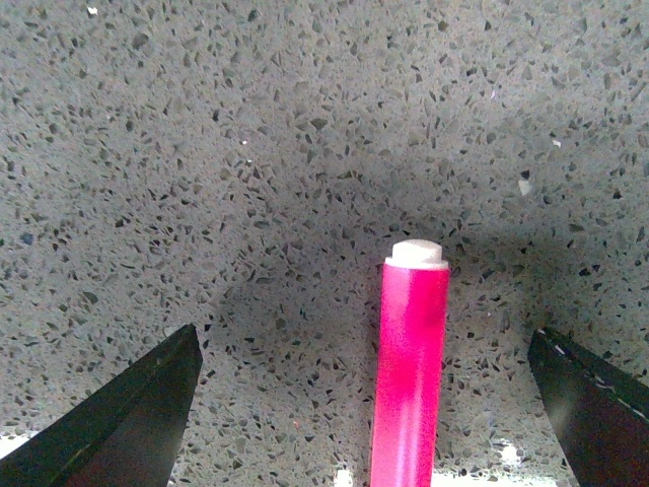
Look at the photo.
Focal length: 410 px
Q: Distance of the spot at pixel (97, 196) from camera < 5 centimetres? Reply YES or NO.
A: NO.
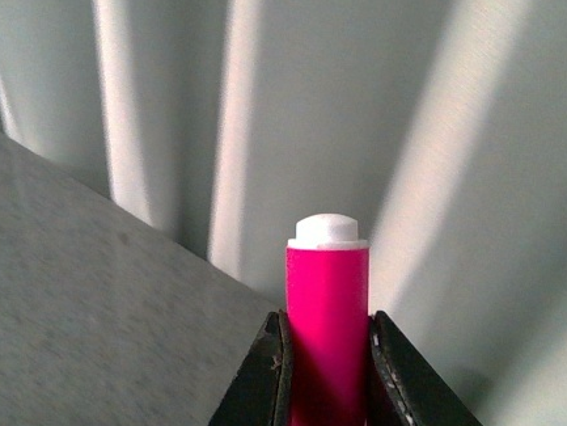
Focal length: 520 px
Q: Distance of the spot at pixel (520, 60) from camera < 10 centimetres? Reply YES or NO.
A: NO.
